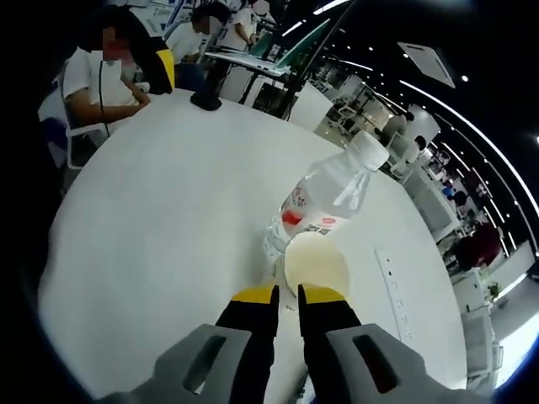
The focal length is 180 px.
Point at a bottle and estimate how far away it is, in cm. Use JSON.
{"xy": [324, 202], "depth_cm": 16.7}
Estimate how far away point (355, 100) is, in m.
4.080
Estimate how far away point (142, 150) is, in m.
0.238
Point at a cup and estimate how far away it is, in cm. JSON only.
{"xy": [316, 259], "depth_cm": 16.0}
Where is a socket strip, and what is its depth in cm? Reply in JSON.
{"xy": [389, 282], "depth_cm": 32.6}
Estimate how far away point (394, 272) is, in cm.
35.7
